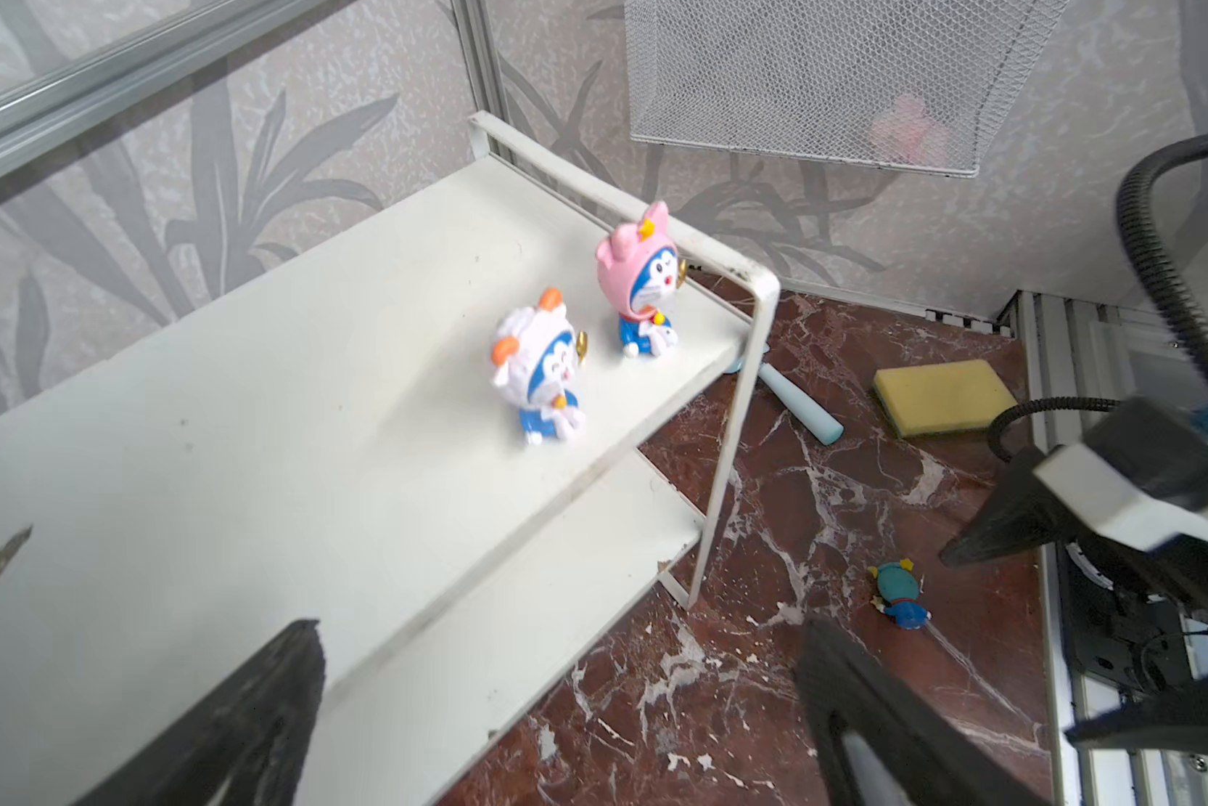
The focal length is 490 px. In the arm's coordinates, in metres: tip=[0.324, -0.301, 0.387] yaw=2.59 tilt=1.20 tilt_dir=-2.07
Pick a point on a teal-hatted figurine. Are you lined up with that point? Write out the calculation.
Teal-hatted figurine: pixel (899, 589)
Spot straight below the gripper: (582, 697)
Offset right in the image ≈ 0.236 m
Offset up in the image ≈ 0.116 m
Image right, in the arm's axes = (cos(yaw), sin(yaw)) = (cos(2.59), sin(2.59)) = (-0.852, 0.524)
Image up, in the arm's axes = (-sin(yaw), cos(yaw)) = (-0.524, -0.852)
Move = offset right · image right + offset up · image up = 0.236 · (-0.852, 0.524) + 0.116 · (-0.524, -0.852) = (-0.262, 0.025) m
Target = tip + move = (0.324, -0.301) + (-0.262, 0.025) = (0.062, -0.276) m
Length of the move = √((-0.262)² + 0.025²) = 0.263 m
Lined up (within 0.02 m)? 0.263 ≥ 0.02, so no
